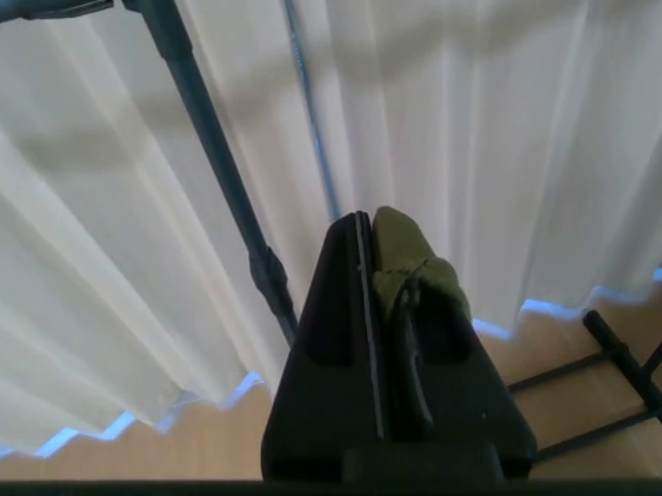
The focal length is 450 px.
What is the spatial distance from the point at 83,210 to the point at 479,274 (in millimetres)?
833

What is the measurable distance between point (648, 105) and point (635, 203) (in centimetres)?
25.6

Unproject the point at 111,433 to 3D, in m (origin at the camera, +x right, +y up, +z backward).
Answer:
(-0.605, -0.510, -1.229)

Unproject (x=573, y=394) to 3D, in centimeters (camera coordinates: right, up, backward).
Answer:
(60.4, -36.7, -110.1)

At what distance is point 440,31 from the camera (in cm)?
57.6

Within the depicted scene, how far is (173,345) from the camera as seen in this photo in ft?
3.17

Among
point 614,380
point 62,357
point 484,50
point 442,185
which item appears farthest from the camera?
point 614,380

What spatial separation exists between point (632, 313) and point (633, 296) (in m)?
0.05

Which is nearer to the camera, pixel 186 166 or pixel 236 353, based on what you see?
pixel 186 166

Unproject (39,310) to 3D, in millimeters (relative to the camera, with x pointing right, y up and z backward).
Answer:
(-543, -117, -833)

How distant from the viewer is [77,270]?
807mm

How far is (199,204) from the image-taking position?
0.69 meters

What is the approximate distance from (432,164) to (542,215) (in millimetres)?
316

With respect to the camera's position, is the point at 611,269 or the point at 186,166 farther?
the point at 611,269

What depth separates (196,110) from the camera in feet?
1.02

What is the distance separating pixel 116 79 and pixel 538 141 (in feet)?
2.11

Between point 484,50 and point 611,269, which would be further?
point 611,269

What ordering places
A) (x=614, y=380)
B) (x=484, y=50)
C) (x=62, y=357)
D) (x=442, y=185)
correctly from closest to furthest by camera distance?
(x=484, y=50) → (x=442, y=185) → (x=62, y=357) → (x=614, y=380)

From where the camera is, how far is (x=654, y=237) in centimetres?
103.9

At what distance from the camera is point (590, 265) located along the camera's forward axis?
1072 mm

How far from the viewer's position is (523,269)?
1.01 meters

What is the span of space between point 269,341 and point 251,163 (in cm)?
46.5

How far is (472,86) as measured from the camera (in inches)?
26.76
